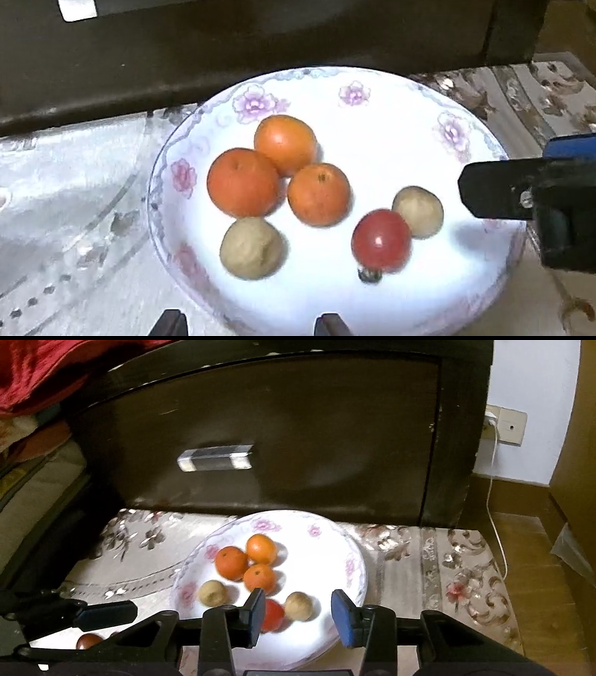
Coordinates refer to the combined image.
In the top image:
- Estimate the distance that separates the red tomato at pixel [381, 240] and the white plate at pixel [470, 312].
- 5.2 cm
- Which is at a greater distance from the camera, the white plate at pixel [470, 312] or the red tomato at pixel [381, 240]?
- the red tomato
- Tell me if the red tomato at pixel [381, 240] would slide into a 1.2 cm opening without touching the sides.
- no
